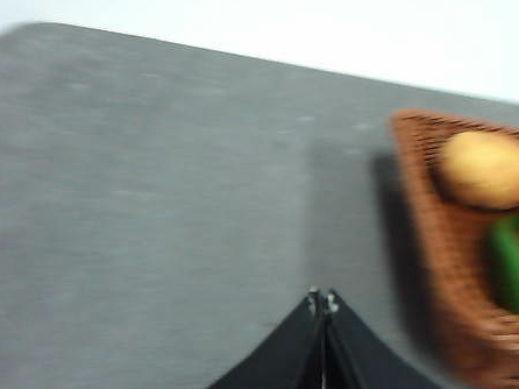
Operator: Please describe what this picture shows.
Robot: The picture shows a grey surface with a brown woven basket at the right holding a yellowish rounded object and a green object, with dark gripper tips at the bottom edge.
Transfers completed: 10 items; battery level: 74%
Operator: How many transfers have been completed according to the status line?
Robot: Ten items have been transferred.
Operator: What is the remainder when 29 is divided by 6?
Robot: Five
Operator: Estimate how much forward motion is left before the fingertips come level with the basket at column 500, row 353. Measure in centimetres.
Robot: around 10.3 centimeters
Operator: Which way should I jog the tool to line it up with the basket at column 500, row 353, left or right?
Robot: right
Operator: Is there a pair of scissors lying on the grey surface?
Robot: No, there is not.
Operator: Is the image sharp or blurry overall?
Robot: Blurry overall
